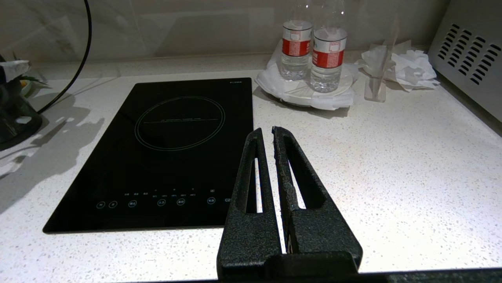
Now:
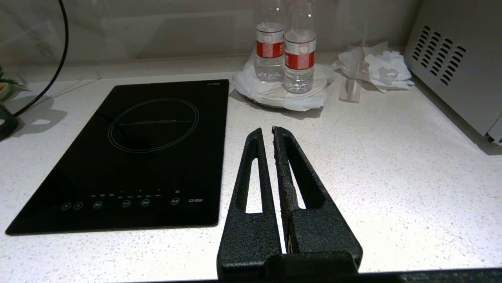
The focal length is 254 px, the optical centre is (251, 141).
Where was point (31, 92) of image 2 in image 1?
[52, 89]
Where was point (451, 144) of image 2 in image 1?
[485, 144]
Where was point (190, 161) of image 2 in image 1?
[222, 160]
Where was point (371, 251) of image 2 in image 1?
[416, 252]
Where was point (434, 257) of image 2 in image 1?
[482, 259]
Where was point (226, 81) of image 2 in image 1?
[249, 79]
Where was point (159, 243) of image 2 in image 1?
[199, 243]
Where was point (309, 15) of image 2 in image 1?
[342, 12]
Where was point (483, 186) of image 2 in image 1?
out of view
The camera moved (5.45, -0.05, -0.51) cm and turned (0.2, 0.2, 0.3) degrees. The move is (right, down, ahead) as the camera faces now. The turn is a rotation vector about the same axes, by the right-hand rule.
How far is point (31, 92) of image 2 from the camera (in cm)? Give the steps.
Same point in image 1: (52, 89)
Lens distortion: small
Without the rotation = (52, 89) rotated by (-0.2, -0.2, -0.3) degrees = (50, 91)
Parallax in x = 50 - 31 = 19 px
Pixels from centre = 50 - 251 = -201 px
Depth = (focal length · move right - pixels from centre · move ahead) / parallax = (254 · 5.45 - (-201) · (-0.51)) / 19 = (1384.3 - 102.51) / 19 = 1281.79 / 19 = 67.5 cm
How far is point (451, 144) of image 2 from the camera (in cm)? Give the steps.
Same point in image 1: (485, 144)
Lens distortion: small
Without the rotation = (485, 144) rotated by (-0.2, -0.2, -0.3) degrees = (483, 144)
Parallax in x = 483 - 451 = 32 px
Pixels from centre = 483 - 251 = 232 px
Depth = (focal length · move right - pixels from centre · move ahead) / parallax = (254 · 5.45 - 232 · (-0.51)) / 32 = (1384.3 - (-118.32)) / 32 = 1502.62 / 32 = 47.0 cm
